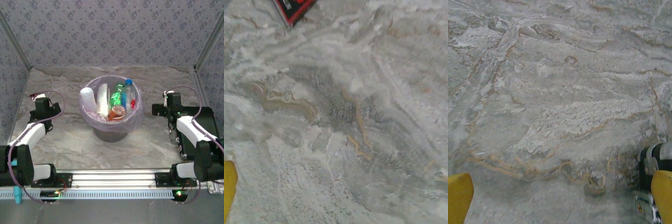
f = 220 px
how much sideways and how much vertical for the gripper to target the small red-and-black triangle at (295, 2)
Left 5.7 cm; up 5.3 cm.

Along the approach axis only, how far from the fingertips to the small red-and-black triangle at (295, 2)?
Around 20.1 cm.

